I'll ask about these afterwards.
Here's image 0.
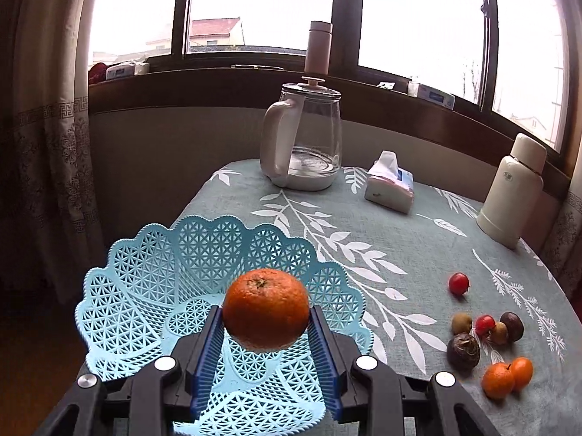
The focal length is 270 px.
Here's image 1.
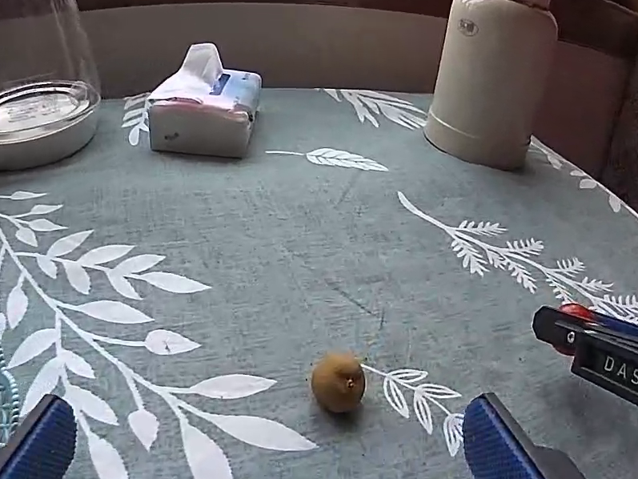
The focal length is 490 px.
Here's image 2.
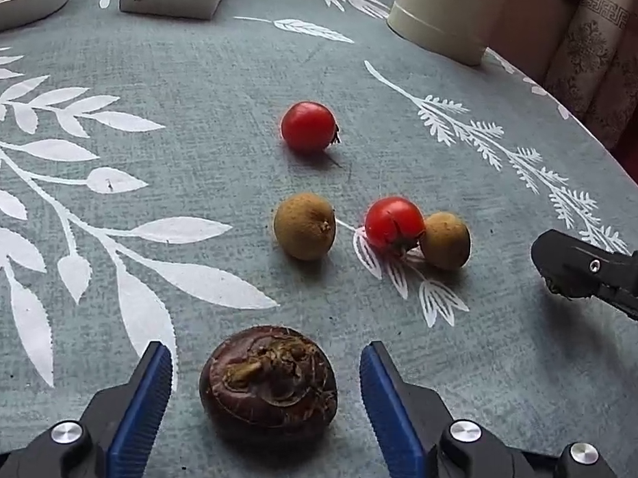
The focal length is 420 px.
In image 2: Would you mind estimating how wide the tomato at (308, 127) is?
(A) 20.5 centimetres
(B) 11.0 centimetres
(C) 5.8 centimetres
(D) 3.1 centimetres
(D) 3.1 centimetres
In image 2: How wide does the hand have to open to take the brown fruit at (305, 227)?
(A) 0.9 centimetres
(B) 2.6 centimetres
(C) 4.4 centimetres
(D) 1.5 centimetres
(B) 2.6 centimetres
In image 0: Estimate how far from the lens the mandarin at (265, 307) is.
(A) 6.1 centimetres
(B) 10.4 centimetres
(B) 10.4 centimetres
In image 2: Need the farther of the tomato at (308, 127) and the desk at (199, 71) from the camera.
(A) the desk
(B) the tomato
(A) the desk
